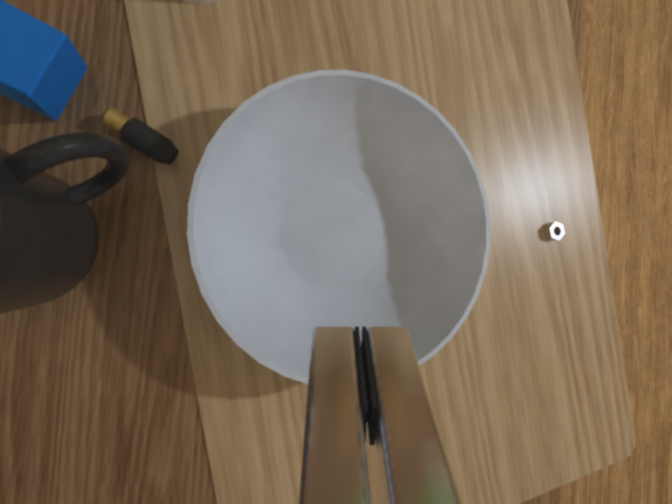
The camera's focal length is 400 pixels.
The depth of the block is 7.8 inches.
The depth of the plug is 9.0 inches.
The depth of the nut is 12.9 inches.
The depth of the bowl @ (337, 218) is 10.8 inches.
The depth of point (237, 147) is 9.0 inches.
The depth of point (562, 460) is 12.9 inches.
